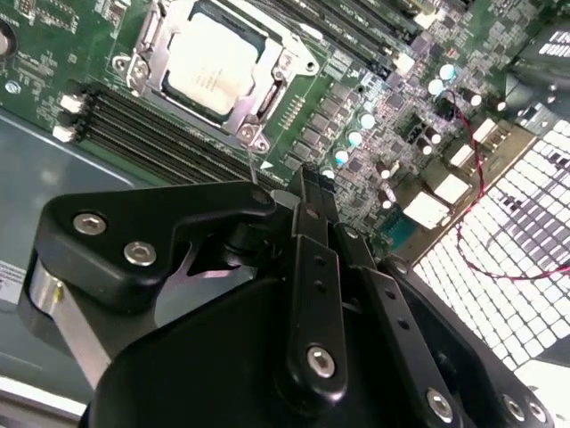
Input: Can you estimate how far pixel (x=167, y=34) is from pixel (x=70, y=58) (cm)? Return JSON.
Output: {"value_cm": 6.3}
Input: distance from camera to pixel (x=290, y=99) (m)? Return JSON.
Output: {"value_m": 0.209}
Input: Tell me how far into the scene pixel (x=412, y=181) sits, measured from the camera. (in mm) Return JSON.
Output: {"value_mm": 224}
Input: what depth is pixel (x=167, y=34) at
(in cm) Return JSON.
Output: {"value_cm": 18.8}
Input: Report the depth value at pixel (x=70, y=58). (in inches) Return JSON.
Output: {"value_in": 7.9}
